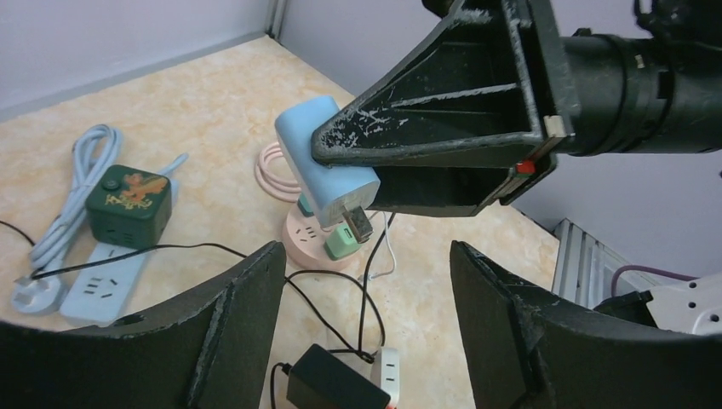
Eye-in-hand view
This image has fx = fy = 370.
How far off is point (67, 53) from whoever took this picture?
0.475 metres
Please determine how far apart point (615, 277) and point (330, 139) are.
0.729 metres
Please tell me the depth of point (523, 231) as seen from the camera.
0.660 metres
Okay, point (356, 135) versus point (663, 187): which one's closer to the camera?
point (356, 135)
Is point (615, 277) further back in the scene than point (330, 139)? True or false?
true
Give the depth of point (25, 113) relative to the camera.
0.442 metres
